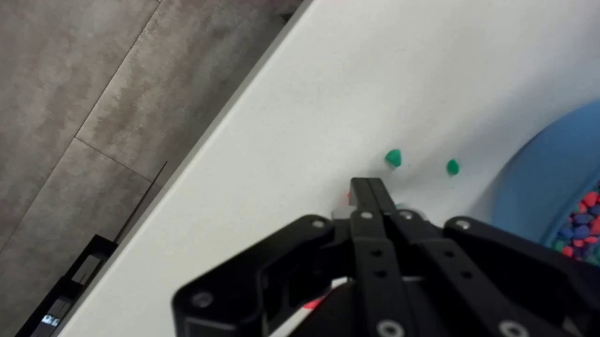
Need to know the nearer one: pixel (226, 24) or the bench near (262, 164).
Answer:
The bench near (262, 164).
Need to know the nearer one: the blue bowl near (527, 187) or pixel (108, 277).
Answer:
The blue bowl near (527, 187).
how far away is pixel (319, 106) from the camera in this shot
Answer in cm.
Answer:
About 16.3 centimeters.
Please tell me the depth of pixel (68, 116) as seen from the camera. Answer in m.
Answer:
About 0.967 meters.
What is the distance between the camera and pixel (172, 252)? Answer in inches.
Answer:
About 7.4 inches.
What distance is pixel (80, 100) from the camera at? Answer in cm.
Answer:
About 95.3 centimeters.
